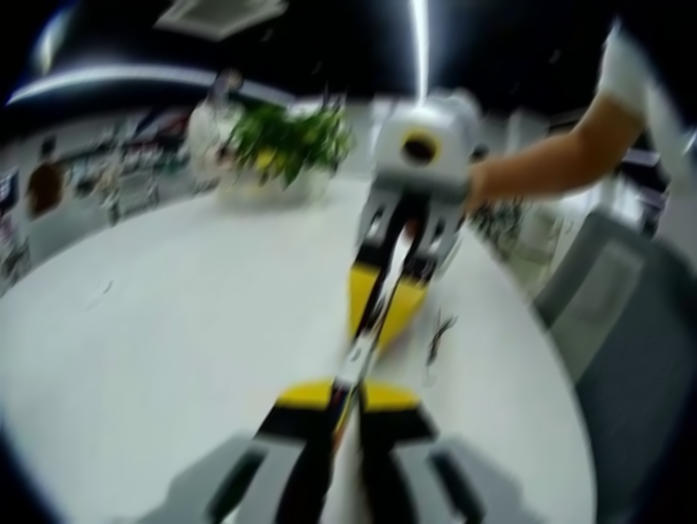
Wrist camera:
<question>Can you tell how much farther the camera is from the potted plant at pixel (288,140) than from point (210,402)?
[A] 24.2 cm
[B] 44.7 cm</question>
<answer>B</answer>
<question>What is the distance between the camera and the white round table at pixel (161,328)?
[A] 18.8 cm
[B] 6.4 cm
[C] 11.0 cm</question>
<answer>A</answer>
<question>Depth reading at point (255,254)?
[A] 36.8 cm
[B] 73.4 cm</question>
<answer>A</answer>
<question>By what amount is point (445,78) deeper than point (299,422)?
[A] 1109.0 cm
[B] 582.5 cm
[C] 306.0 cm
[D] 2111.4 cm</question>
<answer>C</answer>
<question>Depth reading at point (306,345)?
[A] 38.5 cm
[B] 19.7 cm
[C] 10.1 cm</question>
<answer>B</answer>
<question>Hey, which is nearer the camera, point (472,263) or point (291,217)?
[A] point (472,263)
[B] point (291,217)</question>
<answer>A</answer>
